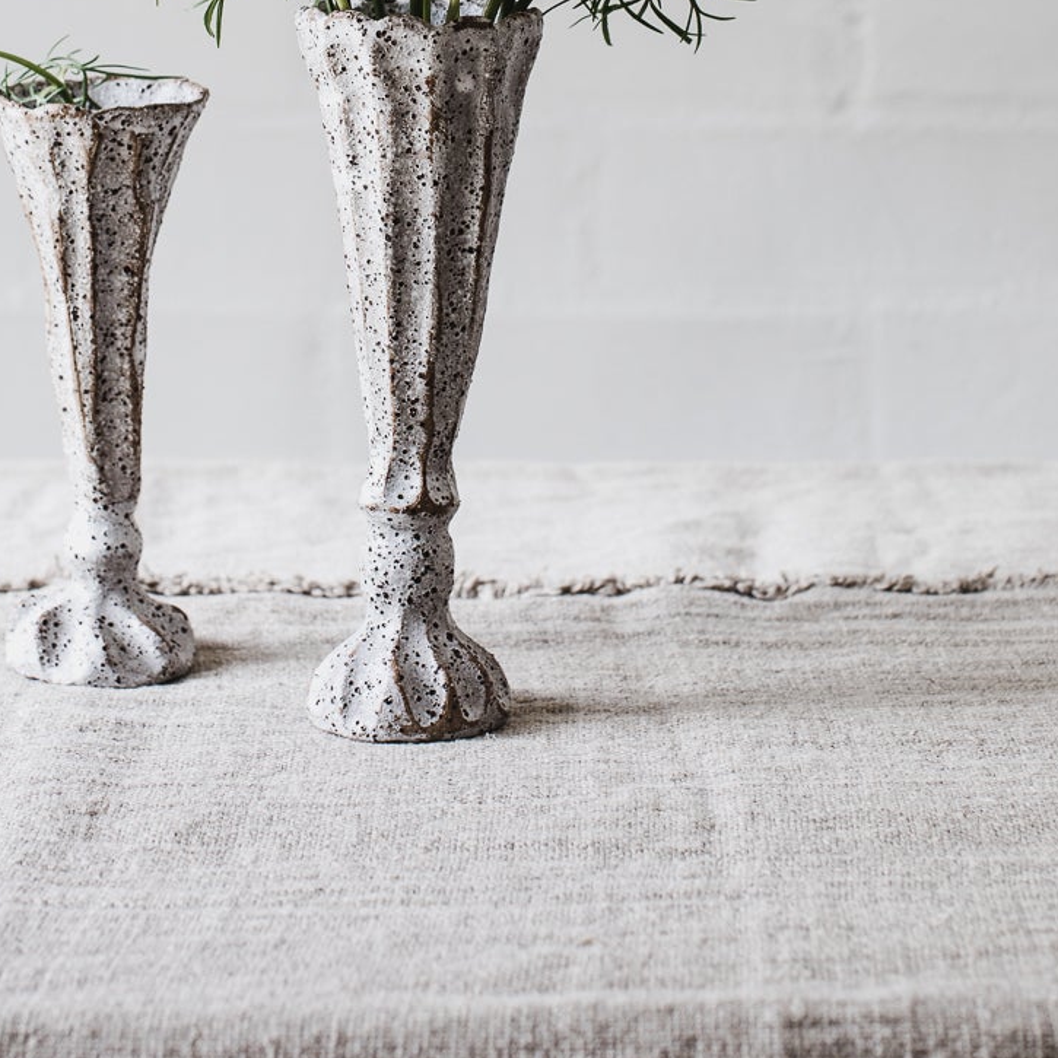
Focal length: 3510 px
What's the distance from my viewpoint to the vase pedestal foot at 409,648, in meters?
Looks like 1.127 m.
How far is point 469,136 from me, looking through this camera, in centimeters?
Around 109.3 cm.
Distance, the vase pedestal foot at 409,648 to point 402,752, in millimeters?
Roughly 34 mm.
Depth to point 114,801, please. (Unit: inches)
The camera is 42.4 in from point 114,801.
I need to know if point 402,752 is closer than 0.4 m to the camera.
No.
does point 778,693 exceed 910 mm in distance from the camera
Yes.
